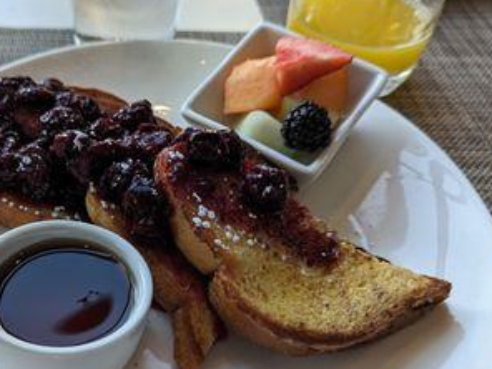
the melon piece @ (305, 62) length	36 mm
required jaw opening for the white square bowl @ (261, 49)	83 mm
